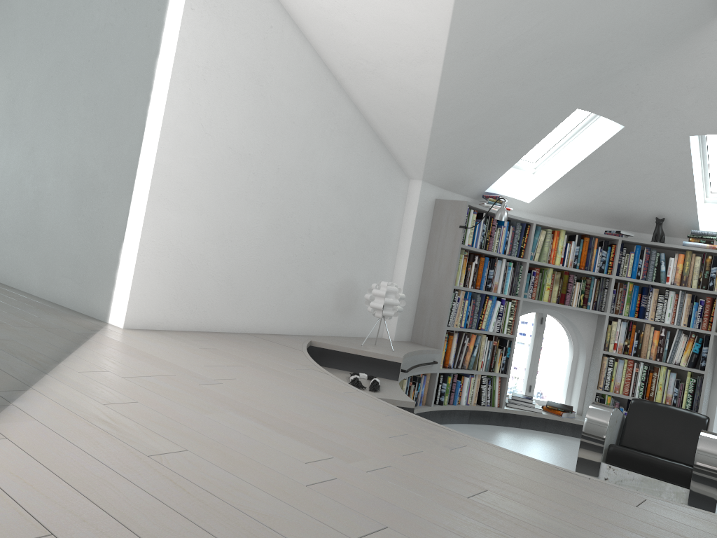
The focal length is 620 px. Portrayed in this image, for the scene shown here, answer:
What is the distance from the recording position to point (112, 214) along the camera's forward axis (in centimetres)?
388

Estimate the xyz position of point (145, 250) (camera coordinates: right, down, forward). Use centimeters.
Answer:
(-127, 0, 370)

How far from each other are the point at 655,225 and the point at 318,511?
5858 mm

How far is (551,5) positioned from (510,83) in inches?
29.9

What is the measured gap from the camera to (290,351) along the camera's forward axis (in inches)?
154

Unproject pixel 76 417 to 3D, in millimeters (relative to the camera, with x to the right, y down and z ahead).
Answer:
(-856, 506, 1885)

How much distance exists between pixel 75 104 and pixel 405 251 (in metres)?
2.92

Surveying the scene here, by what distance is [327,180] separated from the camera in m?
4.85

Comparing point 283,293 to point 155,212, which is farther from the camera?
point 283,293

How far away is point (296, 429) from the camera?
2184 millimetres

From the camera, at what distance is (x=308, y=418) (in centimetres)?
235

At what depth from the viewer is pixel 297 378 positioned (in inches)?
122

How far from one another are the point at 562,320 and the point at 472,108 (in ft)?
9.88

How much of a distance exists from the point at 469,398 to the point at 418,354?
1.07 metres

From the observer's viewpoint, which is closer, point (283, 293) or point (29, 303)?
point (29, 303)

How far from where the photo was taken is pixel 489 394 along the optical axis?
19.9 ft

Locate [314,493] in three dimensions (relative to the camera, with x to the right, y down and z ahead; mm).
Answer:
(-115, 631, 1612)

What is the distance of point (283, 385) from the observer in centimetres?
287

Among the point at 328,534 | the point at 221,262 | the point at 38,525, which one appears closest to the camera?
the point at 38,525

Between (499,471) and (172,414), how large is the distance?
44.3 inches

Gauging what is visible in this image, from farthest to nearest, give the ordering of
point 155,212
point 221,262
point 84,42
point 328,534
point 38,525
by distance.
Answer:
point 84,42 > point 221,262 > point 155,212 > point 328,534 > point 38,525

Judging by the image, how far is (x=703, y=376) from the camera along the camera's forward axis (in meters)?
6.01

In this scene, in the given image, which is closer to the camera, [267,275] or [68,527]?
[68,527]
